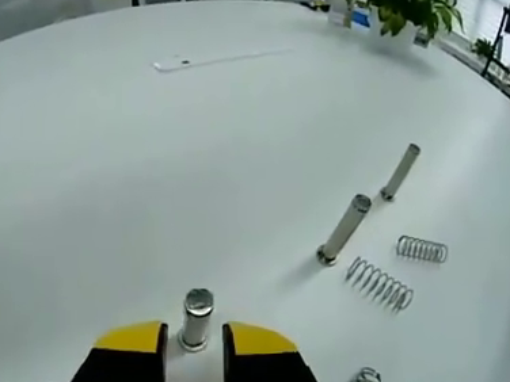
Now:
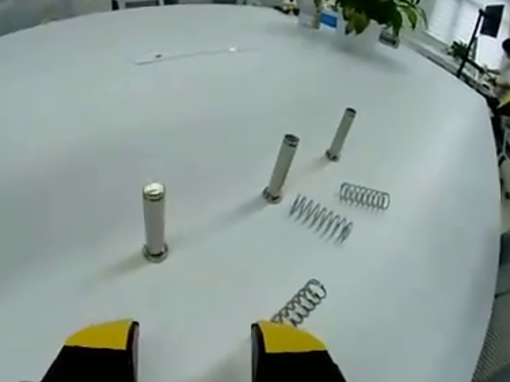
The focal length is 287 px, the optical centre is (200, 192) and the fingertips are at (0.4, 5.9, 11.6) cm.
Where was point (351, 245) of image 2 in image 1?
[410, 314]
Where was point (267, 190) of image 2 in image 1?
[322, 250]
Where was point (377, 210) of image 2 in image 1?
[433, 265]
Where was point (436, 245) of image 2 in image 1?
[485, 299]
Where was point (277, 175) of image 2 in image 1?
[337, 237]
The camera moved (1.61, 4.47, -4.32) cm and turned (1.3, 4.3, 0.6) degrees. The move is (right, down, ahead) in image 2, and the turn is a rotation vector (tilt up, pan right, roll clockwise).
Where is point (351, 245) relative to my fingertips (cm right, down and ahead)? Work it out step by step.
Match in image 1: (410, 314)
Lens distortion: too large to triangulate
Depth ~ 20.2 cm
Right of the camera ~ 12.0 cm
Down from the camera ~ 4.2 cm
From the fingertips = (right, down, depth) - fingertips = (12.0, 4.2, 20.2) - (0.4, 5.9, 11.6) = (11.6, -1.7, 8.6) cm
Would the fingertips close on that exact spot? no
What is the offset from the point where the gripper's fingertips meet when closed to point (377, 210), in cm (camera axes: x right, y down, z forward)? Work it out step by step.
Match in image 1: (433, 265)
Lens distortion: too large to triangulate
Depth ~ 23.3 cm
Right of the camera ~ 16.6 cm
Down from the camera ~ 1.7 cm
From the fingertips = (right, down, depth) - fingertips = (16.6, 1.7, 23.3) - (0.4, 5.9, 11.6) = (16.2, -4.2, 11.7) cm
Would the fingertips close on that exact spot? no
